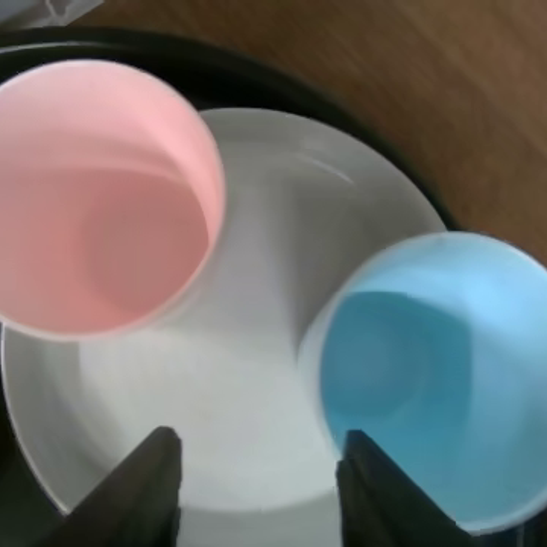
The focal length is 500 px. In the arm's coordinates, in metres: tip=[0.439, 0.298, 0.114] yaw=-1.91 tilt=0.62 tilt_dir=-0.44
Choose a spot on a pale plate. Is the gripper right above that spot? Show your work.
Pale plate: pixel (195, 374)
Where the gripper would land: (236, 405)
Gap right in the image: about -0.018 m
Gap up in the image: about 0.013 m
Image right, in the arm's axes = (cos(yaw), sin(yaw)) = (cos(-1.91), sin(-1.91)) = (-0.333, -0.943)
Image up, in the arm's axes = (-sin(yaw), cos(yaw)) = (0.943, -0.333)
Move = gap right * image right + gap up * image up = -0.018 * (-0.333, -0.943) + 0.013 * (0.943, -0.333) = (0.018, 0.013) m
New position = tip + move = (0.439, 0.298) + (0.018, 0.013) = (0.457, 0.311) m
Length of the move = sqrt(0.018^2 + 0.013^2) = 0.022 m
Lined up (within 0.02 m)? 0.022 >= 0.02, so no
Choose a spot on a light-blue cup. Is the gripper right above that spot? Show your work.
Light-blue cup: pixel (411, 369)
Where the gripper would land: (236, 405)
Gap right in the image: about 0.071 m
Gap up in the image: about 0.015 m
Image right, in the arm's axes = (cos(yaw), sin(yaw)) = (cos(-1.91), sin(-1.91)) = (-0.333, -0.943)
Image up, in the arm's axes = (-sin(yaw), cos(yaw)) = (0.943, -0.333)
Move = gap right * image right + gap up * image up = 0.071 * (-0.333, -0.943) + 0.015 * (0.943, -0.333) = (-0.009, -0.072) m
New position = tip + move = (0.439, 0.298) + (-0.009, -0.072) = (0.430, 0.226) m
Length of the move = sqrt((-0.009)^2 + (-0.072)^2) = 0.073 m
Lined up (within 0.02 m)? 0.073 >= 0.02, so no
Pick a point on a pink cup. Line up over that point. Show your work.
Pink cup: pixel (107, 123)
Where the gripper would land: (236, 405)
Gap right in the image: about -0.045 m
Gap up in the image: about 0.090 m
Image right, in the arm's axes = (cos(yaw), sin(yaw)) = (cos(-1.91), sin(-1.91)) = (-0.333, -0.943)
Image up, in the arm's axes = (-sin(yaw), cos(yaw)) = (0.943, -0.333)
Move = gap right * image right + gap up * image up = -0.045 * (-0.333, -0.943) + 0.090 * (0.943, -0.333) = (0.100, 0.012) m
New position = tip + move = (0.439, 0.298) + (0.100, 0.012) = (0.539, 0.310) m
Length of the move = sqrt(0.100^2 + 0.012^2) = 0.101 m
Lined up to begin with (within 0.02 m)? 0.101 >= 0.02, so no
